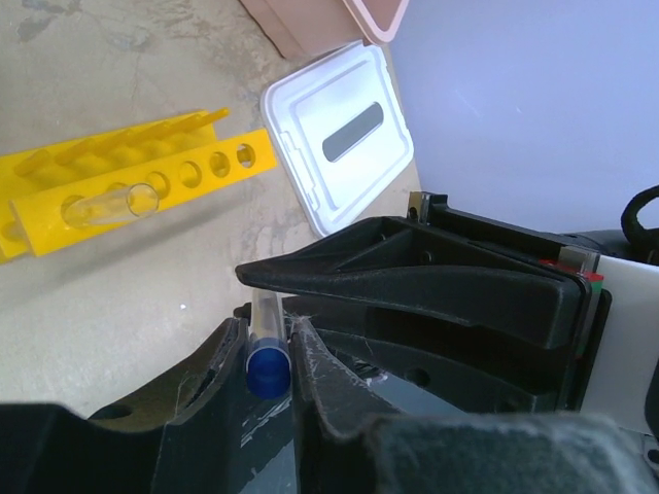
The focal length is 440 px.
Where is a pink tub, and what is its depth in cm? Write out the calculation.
Pixel: (311, 26)
Edge pixels: (263, 28), (396, 28)
Apparent size = 396 - 263 = 133 px
Real size ≈ 15.8 cm
Depth = focal length × real size / apparent size = 440 × 15.8 / 133 = 52.3 cm
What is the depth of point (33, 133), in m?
0.36
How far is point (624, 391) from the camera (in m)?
0.14
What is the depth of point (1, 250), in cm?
32.9
